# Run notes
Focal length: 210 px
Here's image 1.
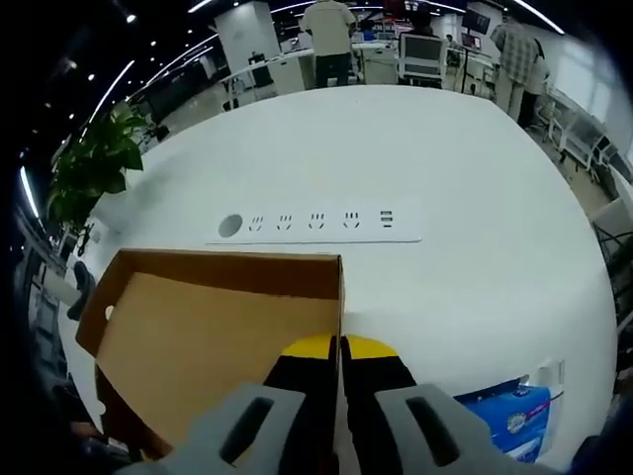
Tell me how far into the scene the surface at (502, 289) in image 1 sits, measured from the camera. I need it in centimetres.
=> 19.3
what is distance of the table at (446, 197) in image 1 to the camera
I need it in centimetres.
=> 28.0
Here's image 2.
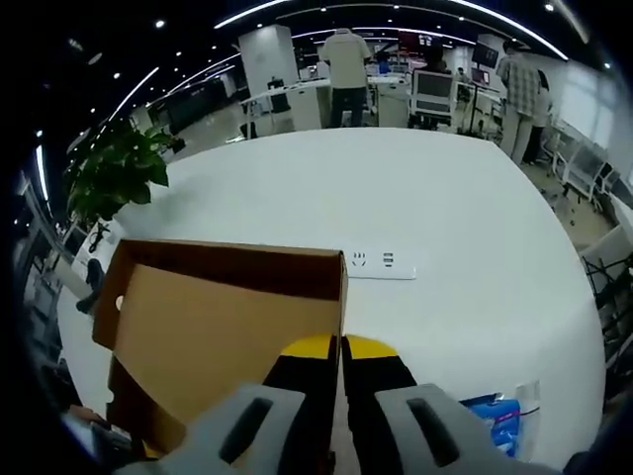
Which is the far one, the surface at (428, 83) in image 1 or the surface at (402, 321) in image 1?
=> surface at (428, 83) in image 1
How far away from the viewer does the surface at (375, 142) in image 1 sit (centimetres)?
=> 37.7
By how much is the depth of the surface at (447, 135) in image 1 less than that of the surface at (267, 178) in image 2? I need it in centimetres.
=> 11.9
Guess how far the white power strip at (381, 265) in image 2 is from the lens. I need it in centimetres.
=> 28.7
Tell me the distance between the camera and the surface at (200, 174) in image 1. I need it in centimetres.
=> 42.5
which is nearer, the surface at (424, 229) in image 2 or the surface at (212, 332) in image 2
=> surface at (212, 332) in image 2
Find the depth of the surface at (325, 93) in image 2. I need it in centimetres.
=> 238.0
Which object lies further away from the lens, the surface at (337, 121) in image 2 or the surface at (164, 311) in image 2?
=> surface at (337, 121) in image 2
